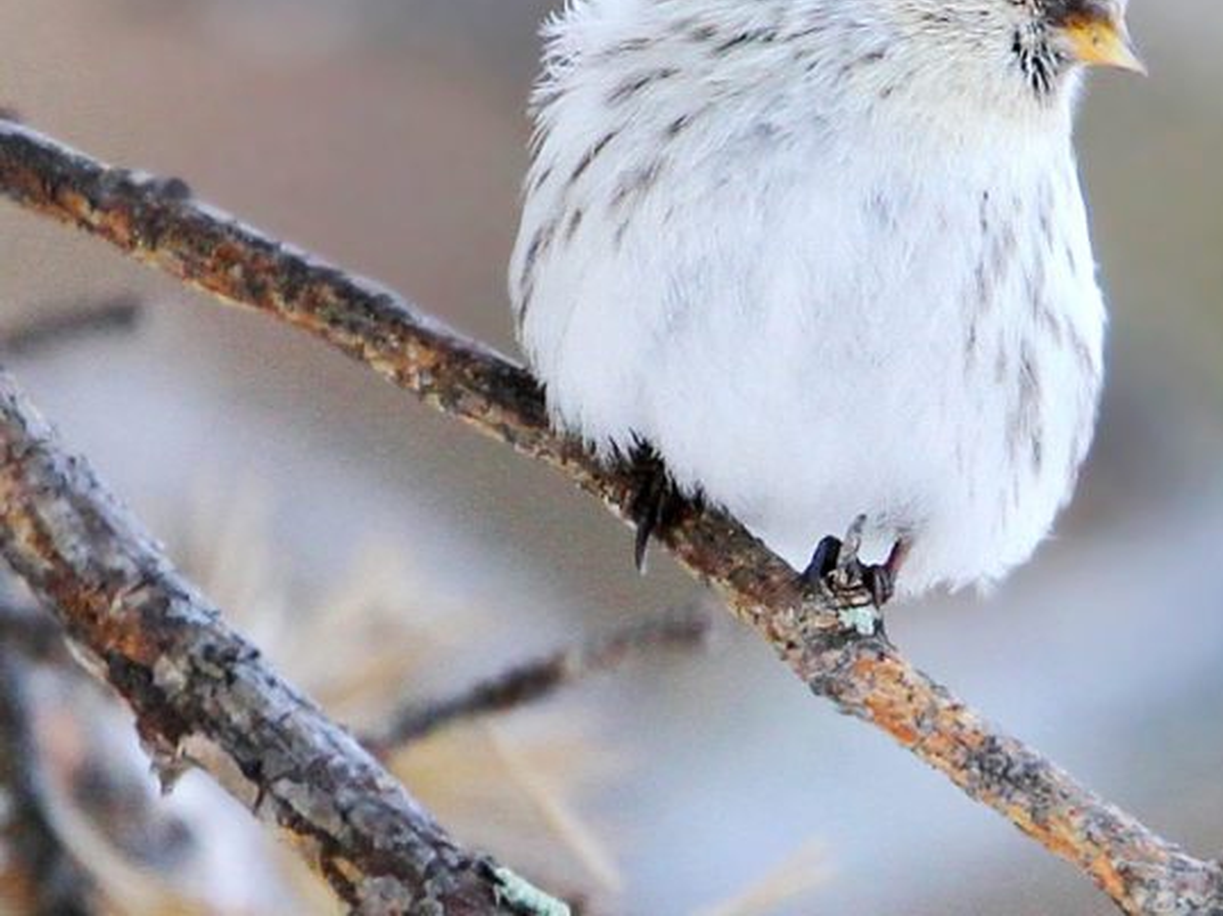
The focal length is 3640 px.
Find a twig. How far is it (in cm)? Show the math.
Pixel: (543, 675)
Endpoints: (365, 743), (707, 616)
Apparent span = sqrt((707 - 365)^2 + (743 - 616)^2) = 365 px
Real span ≈ 4.0 cm
Distance = focal length * real span / apparent span = 3640 * 4.0 / 365 = 39.9 cm
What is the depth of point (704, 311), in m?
0.454
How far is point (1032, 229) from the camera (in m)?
0.470
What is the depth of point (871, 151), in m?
0.461
